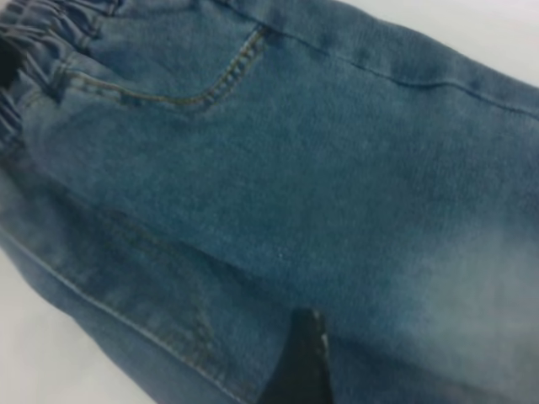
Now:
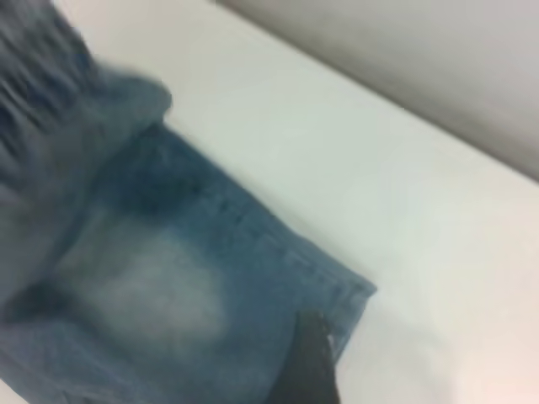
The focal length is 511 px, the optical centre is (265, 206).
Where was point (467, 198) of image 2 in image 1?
out of view
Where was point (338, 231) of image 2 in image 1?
out of view
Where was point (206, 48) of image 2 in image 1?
out of view
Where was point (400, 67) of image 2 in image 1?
out of view
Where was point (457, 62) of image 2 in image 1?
out of view
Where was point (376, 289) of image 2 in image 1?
out of view
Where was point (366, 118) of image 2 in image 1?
out of view
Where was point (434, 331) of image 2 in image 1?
out of view
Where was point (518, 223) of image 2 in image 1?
out of view
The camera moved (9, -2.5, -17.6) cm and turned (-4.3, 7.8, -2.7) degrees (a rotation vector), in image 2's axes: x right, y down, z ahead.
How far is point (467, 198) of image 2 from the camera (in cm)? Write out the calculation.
Same point in image 1: out of view, so can't triangulate
Depth ≈ 46.0 cm
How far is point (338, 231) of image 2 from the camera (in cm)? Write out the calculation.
Same point in image 1: out of view, so can't triangulate
Depth ≈ 44.5 cm
